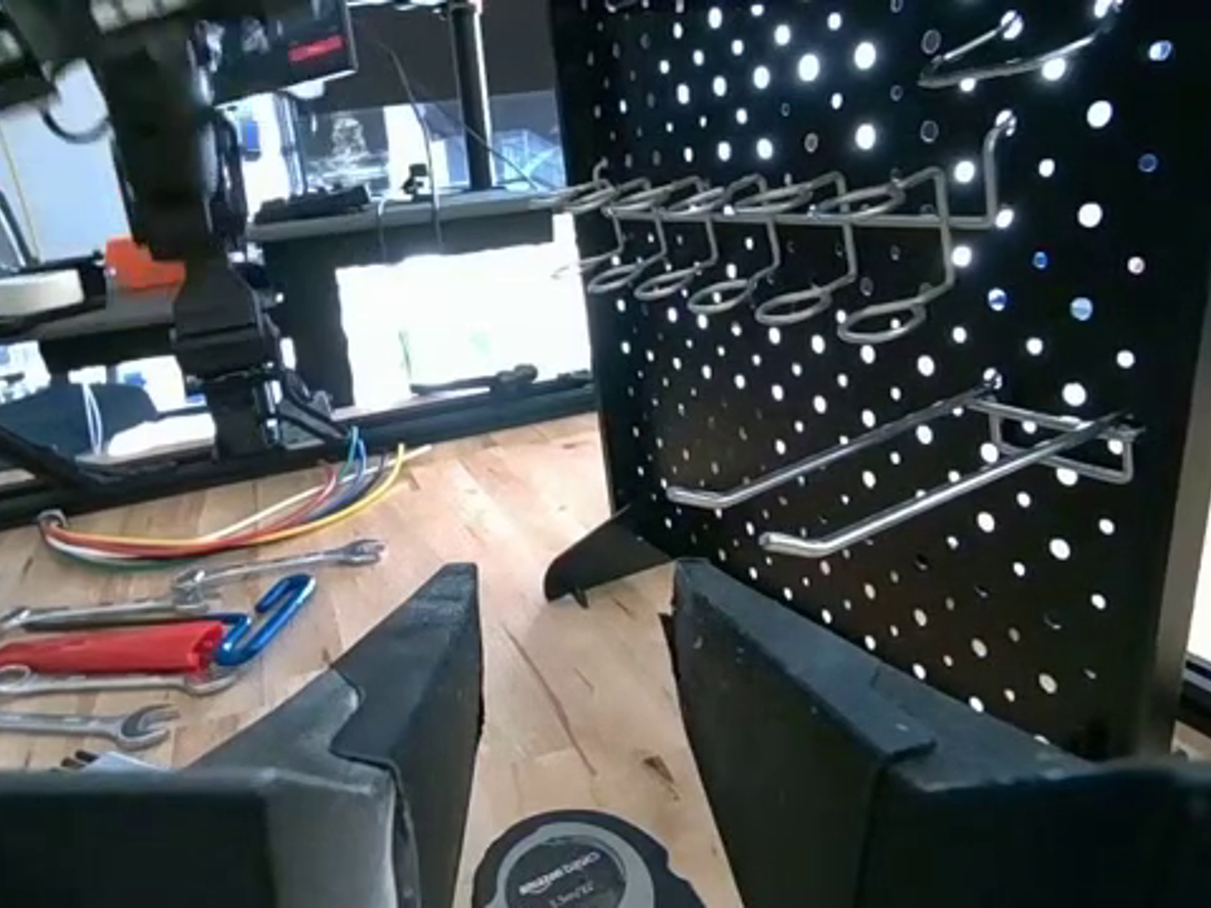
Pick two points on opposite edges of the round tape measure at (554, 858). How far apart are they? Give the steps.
Actual span: about 5.9 cm
Edge pixels: (483, 858), (669, 858)
Span in the image = 669 - 483 = 186 px
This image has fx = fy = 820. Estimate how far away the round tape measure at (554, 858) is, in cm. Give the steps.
Depth = focal length * actual span / span in the image = 820 * 5.9 / 186 = 26.0 cm
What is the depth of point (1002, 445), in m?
0.25
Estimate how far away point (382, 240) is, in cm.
107.4
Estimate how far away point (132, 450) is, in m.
0.80
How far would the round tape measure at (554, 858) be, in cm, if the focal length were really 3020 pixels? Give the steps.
Depth = focal length * actual span / span in the image = 3020 * 5.9 / 186 = 95.8 cm
